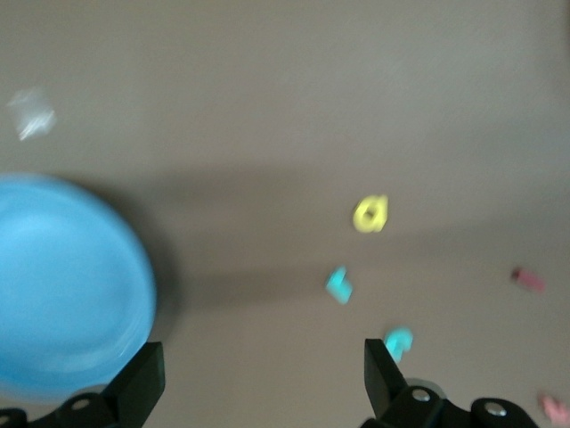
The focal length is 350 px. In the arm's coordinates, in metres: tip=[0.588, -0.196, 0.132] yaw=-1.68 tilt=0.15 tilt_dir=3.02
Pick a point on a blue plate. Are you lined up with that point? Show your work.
Blue plate: pixel (62, 285)
Going straight down, the gripper lands at: (276, 249)
Gap right in the image ≈ -0.192 m
Gap up in the image ≈ -0.028 m
Image right, in the arm's axes = (cos(yaw), sin(yaw)) = (cos(-1.68), sin(-1.68)) = (-0.109, -0.994)
Image up, in the arm's axes = (-sin(yaw), cos(yaw)) = (0.994, -0.109)
Move = gap right * image right + gap up * image up = -0.192 * (-0.109, -0.994) + (-0.028) * (0.994, -0.109) = (-0.007, 0.194) m
New position = tip + move = (0.588, -0.196) + (-0.007, 0.194) = (0.581, -0.002) m
Length of the move = sqrt((-0.007)^2 + 0.194^2) = 0.194 m
Lined up (within 0.02 m)? 0.194 >= 0.02, so no
